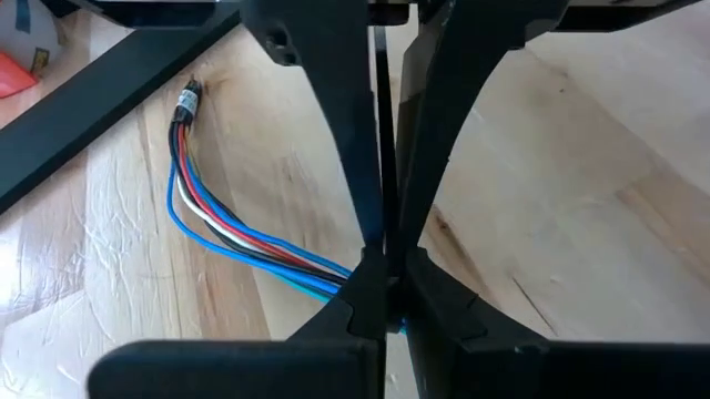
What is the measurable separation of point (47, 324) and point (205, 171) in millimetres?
106

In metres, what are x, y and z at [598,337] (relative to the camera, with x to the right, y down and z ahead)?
(0.082, 0.046, 0.121)

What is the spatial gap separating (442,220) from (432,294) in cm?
8.5

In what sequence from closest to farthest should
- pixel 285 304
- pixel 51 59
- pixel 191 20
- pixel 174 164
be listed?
1. pixel 191 20
2. pixel 285 304
3. pixel 174 164
4. pixel 51 59

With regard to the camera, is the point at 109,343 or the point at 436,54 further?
the point at 109,343

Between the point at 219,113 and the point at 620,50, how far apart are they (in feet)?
0.74

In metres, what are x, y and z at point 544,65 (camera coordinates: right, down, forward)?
(0.097, -0.071, 0.185)

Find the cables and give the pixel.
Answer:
(211, 211)

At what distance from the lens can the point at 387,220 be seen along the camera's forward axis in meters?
0.11

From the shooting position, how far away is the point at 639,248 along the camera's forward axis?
5.18 inches

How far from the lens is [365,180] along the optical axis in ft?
0.33

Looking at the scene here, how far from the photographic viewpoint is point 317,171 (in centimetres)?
18.4

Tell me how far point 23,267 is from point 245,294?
5.57 inches

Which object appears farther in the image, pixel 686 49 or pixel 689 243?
pixel 686 49

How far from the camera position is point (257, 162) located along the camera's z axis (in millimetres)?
197

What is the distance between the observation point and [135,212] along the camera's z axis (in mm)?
199

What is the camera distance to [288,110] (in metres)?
0.21

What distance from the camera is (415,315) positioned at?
0.261 feet
